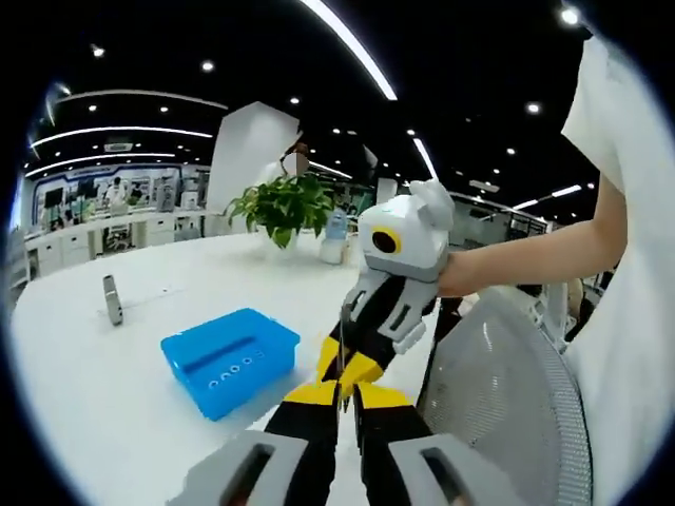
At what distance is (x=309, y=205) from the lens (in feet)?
2.359

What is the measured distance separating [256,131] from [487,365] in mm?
3279

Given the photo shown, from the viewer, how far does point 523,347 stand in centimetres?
20.8

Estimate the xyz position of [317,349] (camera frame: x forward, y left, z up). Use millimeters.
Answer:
(355, 54, -128)

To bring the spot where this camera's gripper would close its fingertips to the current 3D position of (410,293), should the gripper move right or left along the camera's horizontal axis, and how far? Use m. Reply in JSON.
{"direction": "right", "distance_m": 0.048}

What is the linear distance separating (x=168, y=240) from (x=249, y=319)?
257.0 cm

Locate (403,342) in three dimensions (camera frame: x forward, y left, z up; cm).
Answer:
(16.3, -4.1, -5.4)

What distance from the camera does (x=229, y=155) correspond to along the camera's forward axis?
2.527 meters

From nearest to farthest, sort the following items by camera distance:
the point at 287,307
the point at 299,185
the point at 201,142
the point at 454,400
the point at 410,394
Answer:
the point at 454,400 < the point at 410,394 < the point at 287,307 < the point at 299,185 < the point at 201,142

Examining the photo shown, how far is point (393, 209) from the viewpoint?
167 millimetres

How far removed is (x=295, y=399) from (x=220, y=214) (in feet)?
10.416

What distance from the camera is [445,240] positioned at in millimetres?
180

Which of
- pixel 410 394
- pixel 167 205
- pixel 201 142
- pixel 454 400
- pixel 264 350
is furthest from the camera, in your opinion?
pixel 201 142

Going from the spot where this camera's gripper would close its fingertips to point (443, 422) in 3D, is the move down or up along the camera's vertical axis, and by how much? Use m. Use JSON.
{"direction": "down", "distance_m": 0.132}

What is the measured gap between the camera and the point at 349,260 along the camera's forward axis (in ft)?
2.825

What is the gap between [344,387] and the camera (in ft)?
0.509

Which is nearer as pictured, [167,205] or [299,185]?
[299,185]

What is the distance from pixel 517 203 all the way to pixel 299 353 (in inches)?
218.10

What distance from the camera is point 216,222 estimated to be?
2902 millimetres

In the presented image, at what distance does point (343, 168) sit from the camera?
4.940 m

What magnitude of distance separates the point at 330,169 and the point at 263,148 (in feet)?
8.488

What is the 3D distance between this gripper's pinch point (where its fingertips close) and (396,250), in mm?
102

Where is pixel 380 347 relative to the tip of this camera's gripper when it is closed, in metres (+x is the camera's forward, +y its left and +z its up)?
(0.049, -0.019, 0.001)

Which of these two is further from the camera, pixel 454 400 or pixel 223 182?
pixel 223 182

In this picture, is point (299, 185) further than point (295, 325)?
Yes

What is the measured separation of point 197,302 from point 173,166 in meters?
5.043

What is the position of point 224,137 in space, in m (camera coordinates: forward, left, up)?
(2.546, 1.944, 2.083)
